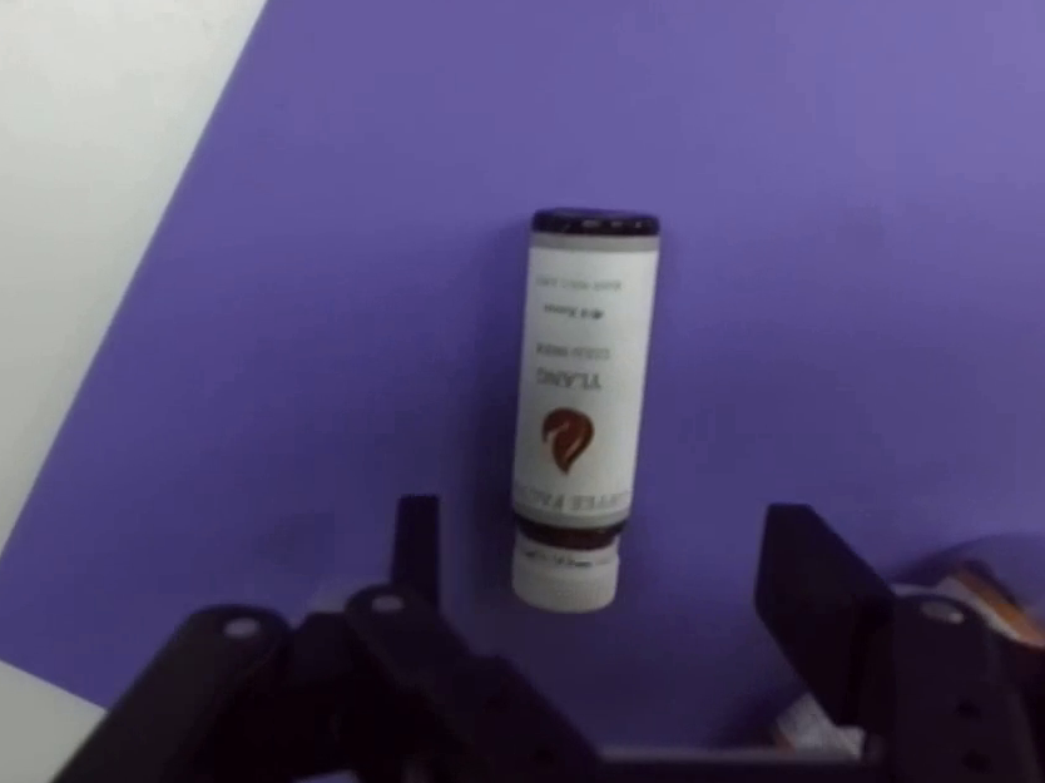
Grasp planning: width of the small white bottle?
Maybe 2.4 centimeters.
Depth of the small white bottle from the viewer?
It's about 17.5 centimeters away.
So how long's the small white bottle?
Probably 8.2 centimeters.
